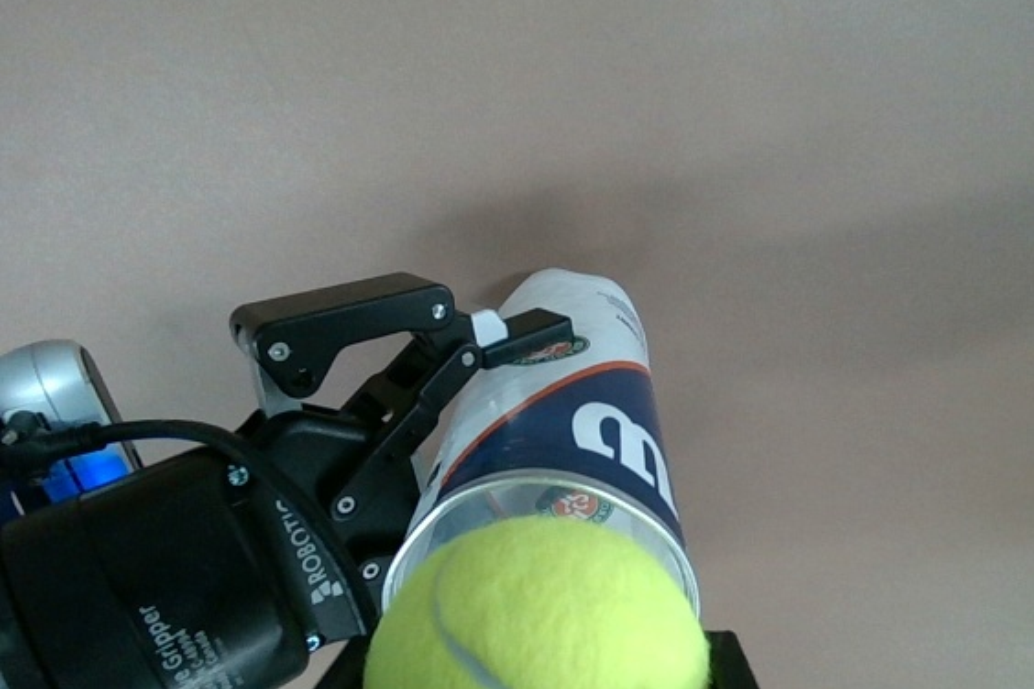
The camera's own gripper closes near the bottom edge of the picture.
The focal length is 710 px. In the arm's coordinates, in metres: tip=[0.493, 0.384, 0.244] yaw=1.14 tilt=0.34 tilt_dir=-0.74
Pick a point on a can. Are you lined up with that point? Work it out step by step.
Can: at (552, 435)
Going straight down, the gripper lands at: (611, 323)
Offset right in the image ≈ -0.001 m
Offset up in the image ≈ 0.043 m (measured parallel to the ground, though from here the point appears below the landing spot)
Image right, in the arm's axes = (cos(yaw), sin(yaw)) = (cos(1.14), sin(1.14)) = (0.418, 0.909)
Image up, in the arm's axes = (-sin(yaw), cos(yaw)) = (-0.909, 0.418)
Move = offset right × image right + offset up × image up = -0.001 × (0.418, 0.909) + 0.043 × (-0.909, 0.418) = (-0.040, 0.017) m
Goal = tip + move = (0.493, 0.384) + (-0.040, 0.017) = (0.453, 0.401) m
Length of the move = √((-0.040)² + 0.017²) = 0.043 m
Lined up (within 0.02 m)? 0.043 ≥ 0.02, so no
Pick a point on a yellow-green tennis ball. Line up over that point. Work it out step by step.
Yellow-green tennis ball: at (536, 686)
Going straight down, the gripper lands at: (611, 323)
Offset right in the image ≈ 0.006 m (measured parallel to the ground, though from here the point appears left of the landing spot)
Offset up in the image ≈ 0.033 m (measured parallel to the ground, though from here the point appears below the landing spot)
Image right, in the arm's axes = (cos(yaw), sin(yaw)) = (cos(1.14), sin(1.14)) = (0.418, 0.909)
Image up, in the arm's axes = (-sin(yaw), cos(yaw)) = (-0.909, 0.418)
Move = offset right × image right + offset up × image up = 0.006 × (0.418, 0.909) + 0.033 × (-0.909, 0.418) = (-0.027, 0.019) m
Goal = tip + move = (0.493, 0.384) + (-0.027, 0.019) = (0.466, 0.403) m
Length of the move = √((-0.027)² + 0.019²) = 0.033 m
Lined up before the move (within 0.02 m)? 0.033 ≥ 0.02, so no
